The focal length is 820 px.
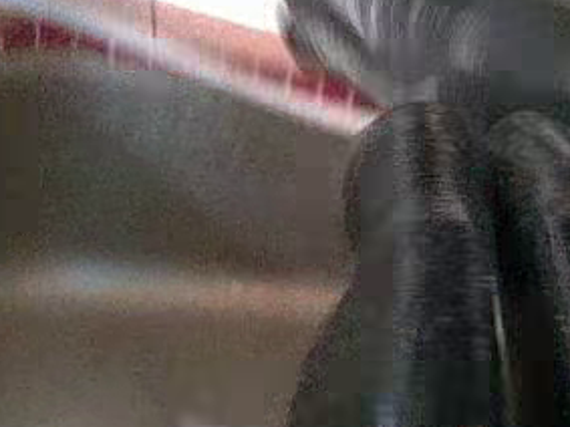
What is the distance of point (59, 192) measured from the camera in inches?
17.80

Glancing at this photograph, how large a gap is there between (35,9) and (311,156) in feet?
0.537

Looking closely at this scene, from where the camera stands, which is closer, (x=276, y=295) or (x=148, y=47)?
(x=148, y=47)

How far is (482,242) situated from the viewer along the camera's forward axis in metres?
0.070

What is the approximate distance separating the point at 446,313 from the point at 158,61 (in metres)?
0.387

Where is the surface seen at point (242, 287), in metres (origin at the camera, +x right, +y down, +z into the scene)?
(-0.024, 0.044, 0.522)

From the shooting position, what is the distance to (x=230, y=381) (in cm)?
48.3

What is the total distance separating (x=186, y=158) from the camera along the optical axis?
1.527 feet

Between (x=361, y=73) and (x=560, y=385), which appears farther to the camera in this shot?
(x=361, y=73)

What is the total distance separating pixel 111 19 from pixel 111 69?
32 millimetres

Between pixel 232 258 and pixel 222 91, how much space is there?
0.380ft

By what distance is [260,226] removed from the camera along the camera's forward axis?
0.505 metres

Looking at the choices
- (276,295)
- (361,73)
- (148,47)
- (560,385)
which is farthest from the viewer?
(276,295)

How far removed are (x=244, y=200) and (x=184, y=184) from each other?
37 mm

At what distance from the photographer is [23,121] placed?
417 millimetres

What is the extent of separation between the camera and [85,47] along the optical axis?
1.395ft

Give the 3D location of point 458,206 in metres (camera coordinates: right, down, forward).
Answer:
(0.016, -0.001, 0.073)

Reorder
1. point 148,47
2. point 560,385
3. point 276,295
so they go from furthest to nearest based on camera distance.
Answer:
point 276,295 → point 148,47 → point 560,385

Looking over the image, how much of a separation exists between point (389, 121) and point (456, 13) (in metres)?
0.055

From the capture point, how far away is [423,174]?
0.077 metres

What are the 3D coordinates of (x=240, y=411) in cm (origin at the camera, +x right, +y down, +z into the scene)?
(-2.2, 10.8, 46.9)

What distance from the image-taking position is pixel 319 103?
1.512 ft
